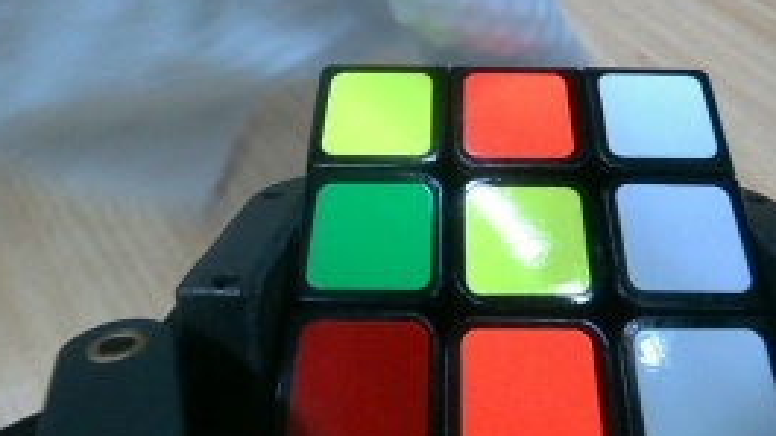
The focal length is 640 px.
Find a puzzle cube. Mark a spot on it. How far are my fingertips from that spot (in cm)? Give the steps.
Where the fingertips would meet: pixel (491, 232), depth: about 11.2 cm
Puzzle cube: pixel (525, 276), depth: about 6.6 cm
Forward = object depth - fingertip depth = 6.6 - 11.2 = -4.6 cm
Right of the fingertips: about 0.0 cm
Down from the fingertips: about 0.2 cm
Straight-line distance = sqrt(forward^2 + right^2 + down^2) = sqrt((-4.6)^2 + 0.0^2 + 0.2^2) = 4.6 cm
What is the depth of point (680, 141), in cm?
7.6
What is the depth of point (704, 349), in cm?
6.2
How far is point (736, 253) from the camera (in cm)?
6.8
